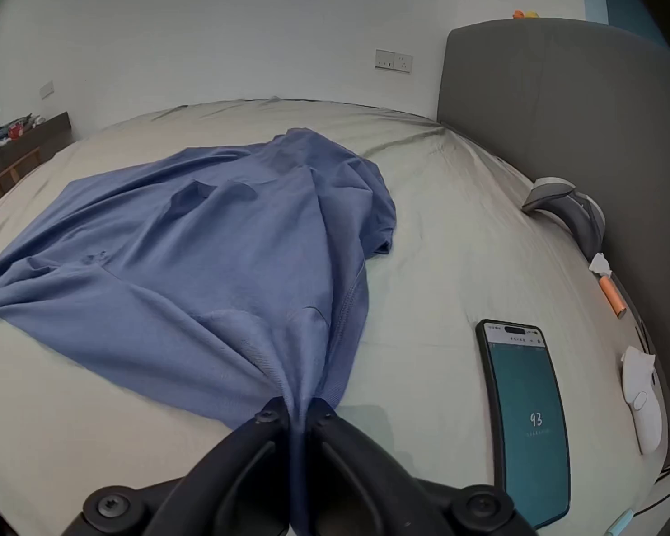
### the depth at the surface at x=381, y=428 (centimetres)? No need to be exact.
13 centimetres

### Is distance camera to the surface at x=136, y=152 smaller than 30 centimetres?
No

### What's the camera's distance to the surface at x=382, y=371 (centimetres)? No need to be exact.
15 centimetres

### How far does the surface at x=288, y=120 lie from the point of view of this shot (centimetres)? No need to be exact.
65 centimetres

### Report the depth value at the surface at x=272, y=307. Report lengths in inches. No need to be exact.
6 inches

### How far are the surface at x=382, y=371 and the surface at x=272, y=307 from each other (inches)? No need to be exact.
3 inches

